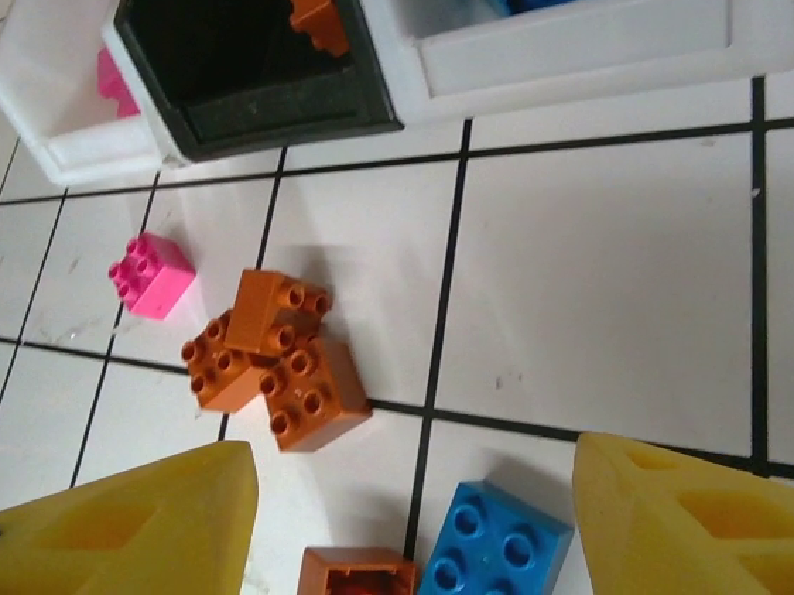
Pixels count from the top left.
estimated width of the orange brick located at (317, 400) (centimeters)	3.6
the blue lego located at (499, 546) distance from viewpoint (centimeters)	15.5
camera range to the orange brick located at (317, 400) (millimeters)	200
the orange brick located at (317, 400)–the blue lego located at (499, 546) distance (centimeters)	7.9
